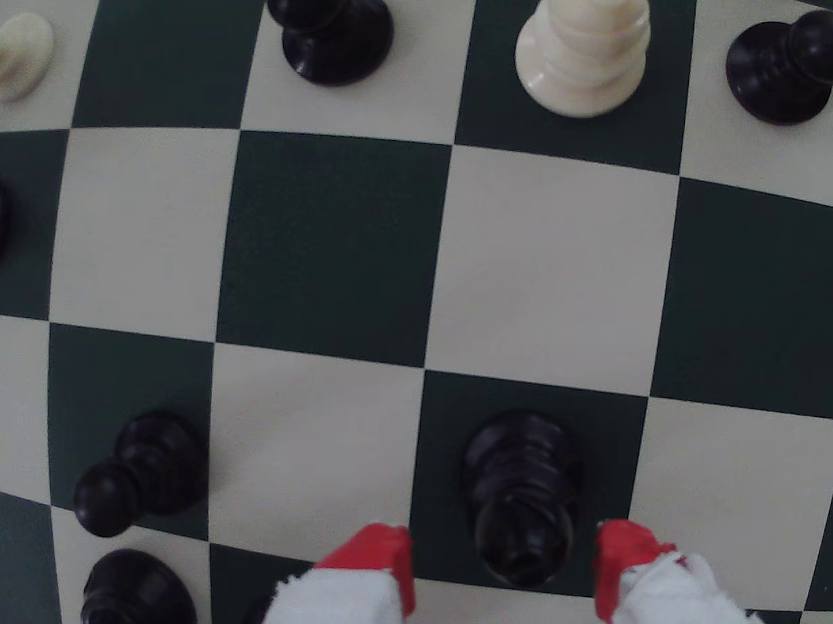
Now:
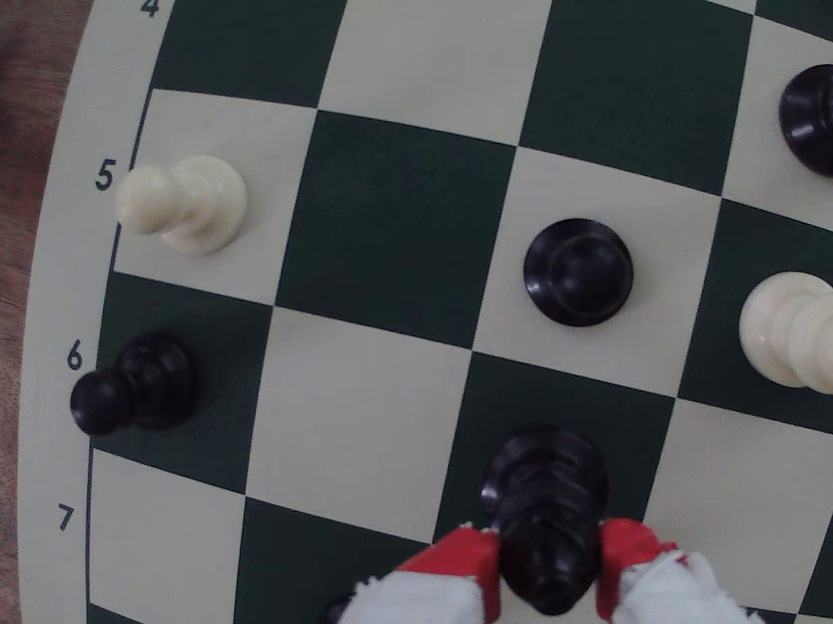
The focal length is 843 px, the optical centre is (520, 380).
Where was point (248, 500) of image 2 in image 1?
[53, 327]
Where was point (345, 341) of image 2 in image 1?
[128, 146]
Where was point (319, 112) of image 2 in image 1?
out of view
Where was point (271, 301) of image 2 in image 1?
[68, 126]
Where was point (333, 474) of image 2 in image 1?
[122, 282]
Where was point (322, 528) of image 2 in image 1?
[116, 343]
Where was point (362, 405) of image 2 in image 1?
[144, 206]
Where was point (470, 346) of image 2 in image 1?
[238, 126]
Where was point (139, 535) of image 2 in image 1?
out of view
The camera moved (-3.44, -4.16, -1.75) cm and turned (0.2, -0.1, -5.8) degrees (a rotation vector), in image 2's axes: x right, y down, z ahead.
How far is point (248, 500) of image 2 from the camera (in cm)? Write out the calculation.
Match in image 1: (53, 327)
Lens distortion: too large to triangulate
Estimated depth ≈ 15.3 cm
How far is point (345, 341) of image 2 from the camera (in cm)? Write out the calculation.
Match in image 1: (128, 146)
Lens distortion: too large to triangulate
Estimated depth ≈ 14.8 cm
